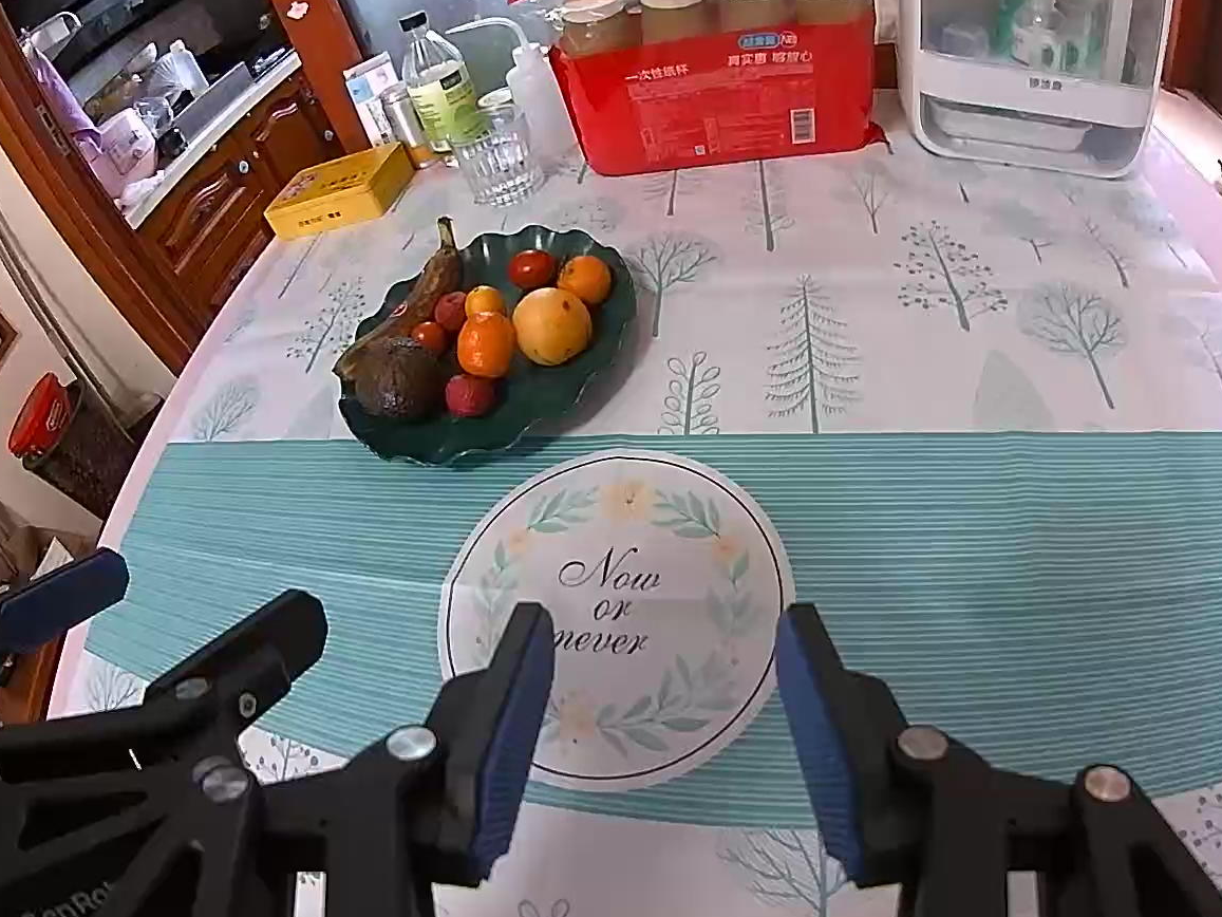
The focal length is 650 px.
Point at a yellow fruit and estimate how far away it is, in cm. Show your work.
Location: (552, 322)
Opposite edges: (537, 289), (567, 360)
Size in pixels = √((567 − 537)² + (360 − 289)²) = 77 px
Actual size ≈ 5.4 cm
Distance = focal length × actual size ÷ size in pixels = 650 × 5.4 ÷ 77 = 45.6 cm
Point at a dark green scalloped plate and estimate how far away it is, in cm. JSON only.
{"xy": [534, 394], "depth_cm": 44.0}
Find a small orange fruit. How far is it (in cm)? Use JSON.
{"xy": [488, 337], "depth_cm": 41.3}
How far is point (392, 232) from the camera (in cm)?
63.1
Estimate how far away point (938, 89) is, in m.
0.47
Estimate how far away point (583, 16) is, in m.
0.45
